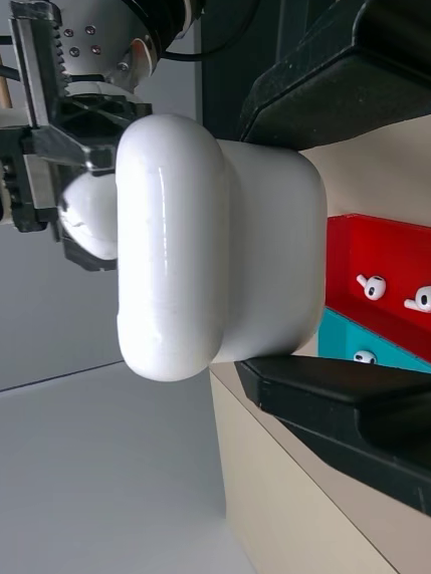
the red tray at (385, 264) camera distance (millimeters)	288
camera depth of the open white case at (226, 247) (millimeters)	75
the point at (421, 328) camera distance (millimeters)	267
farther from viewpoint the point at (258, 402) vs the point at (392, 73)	point at (258, 402)
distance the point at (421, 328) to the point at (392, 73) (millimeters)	243
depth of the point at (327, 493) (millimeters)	442
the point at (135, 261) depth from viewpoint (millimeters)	72
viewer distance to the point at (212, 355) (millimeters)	76
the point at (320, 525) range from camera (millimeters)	469
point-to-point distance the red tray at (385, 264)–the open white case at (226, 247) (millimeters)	247
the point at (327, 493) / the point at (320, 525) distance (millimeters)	61
